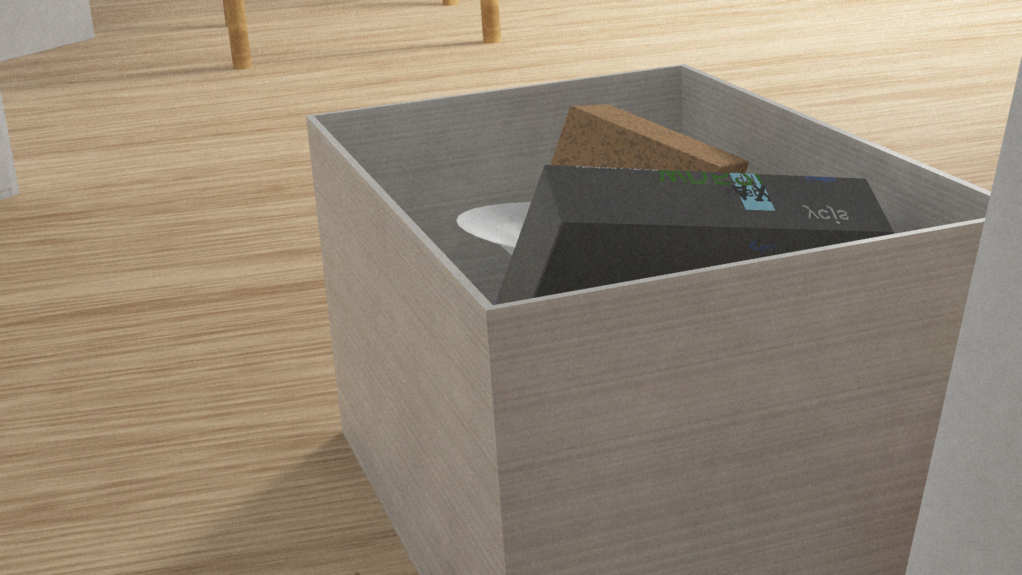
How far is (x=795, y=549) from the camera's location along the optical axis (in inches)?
26.88

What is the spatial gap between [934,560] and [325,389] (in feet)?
2.44

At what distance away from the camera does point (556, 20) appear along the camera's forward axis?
7.935 feet

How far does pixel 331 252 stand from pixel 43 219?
714 millimetres

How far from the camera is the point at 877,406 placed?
672 mm

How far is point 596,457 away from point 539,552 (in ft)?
0.16

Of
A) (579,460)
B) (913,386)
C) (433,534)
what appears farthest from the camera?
(433,534)

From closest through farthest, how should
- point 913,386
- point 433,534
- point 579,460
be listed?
point 579,460, point 913,386, point 433,534

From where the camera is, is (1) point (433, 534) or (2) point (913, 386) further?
(1) point (433, 534)

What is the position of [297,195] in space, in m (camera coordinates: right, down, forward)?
(-0.223, -0.096, 1.558)

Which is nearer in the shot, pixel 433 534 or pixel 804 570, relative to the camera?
pixel 804 570

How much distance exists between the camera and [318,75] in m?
2.13

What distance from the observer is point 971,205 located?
70.8 cm

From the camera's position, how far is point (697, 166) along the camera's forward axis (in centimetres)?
84.3

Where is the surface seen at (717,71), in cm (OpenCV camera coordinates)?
(27.5, -28.9, 199.0)

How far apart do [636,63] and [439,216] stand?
3.749 ft

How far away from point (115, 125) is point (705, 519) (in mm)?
1423

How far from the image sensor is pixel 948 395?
37.9 centimetres

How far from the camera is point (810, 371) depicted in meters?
0.66

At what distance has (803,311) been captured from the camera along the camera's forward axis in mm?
644

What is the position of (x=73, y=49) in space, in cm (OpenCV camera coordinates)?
(-72.2, -39.3, 246.0)

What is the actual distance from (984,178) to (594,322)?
958 mm

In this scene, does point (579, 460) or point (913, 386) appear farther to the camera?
point (913, 386)
